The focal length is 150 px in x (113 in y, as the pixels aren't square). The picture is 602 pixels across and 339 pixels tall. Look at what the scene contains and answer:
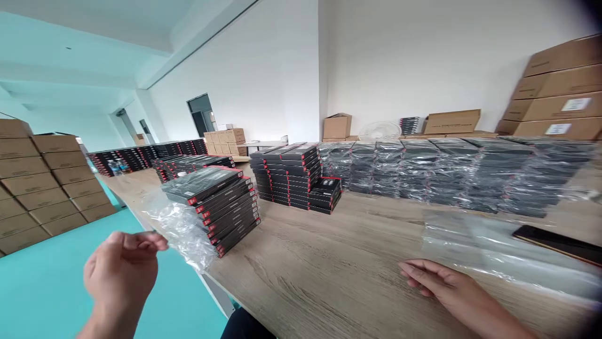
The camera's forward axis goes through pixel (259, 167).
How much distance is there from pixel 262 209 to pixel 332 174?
381 millimetres

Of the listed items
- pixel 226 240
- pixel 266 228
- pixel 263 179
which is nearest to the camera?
pixel 226 240

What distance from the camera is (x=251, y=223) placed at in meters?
0.49

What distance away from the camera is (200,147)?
6.821 ft

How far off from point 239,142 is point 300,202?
344.0cm

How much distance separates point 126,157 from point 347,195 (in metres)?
2.21

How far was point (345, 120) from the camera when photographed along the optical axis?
2.08 meters

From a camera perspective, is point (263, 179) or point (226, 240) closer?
point (226, 240)

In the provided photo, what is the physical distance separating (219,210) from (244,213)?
4.08 inches

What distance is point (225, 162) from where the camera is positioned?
78.8 centimetres

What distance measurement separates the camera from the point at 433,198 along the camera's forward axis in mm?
524

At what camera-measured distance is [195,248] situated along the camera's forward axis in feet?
1.13

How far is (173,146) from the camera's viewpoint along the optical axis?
1772 mm

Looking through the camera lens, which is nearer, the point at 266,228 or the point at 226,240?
the point at 226,240

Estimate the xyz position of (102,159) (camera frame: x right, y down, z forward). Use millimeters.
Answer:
(-1608, -105, 1540)

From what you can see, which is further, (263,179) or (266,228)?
(263,179)

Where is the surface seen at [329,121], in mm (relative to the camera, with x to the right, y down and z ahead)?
(1021, -873, 2173)

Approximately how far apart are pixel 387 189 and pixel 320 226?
1.169 feet

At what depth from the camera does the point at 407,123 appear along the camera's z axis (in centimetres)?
188.7

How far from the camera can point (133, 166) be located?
71.13 inches

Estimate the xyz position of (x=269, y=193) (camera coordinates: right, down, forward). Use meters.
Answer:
(0.044, 0.150, 0.653)

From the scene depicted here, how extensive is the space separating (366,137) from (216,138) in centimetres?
336.1

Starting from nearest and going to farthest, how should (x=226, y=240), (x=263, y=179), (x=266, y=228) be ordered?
1. (x=226, y=240)
2. (x=266, y=228)
3. (x=263, y=179)
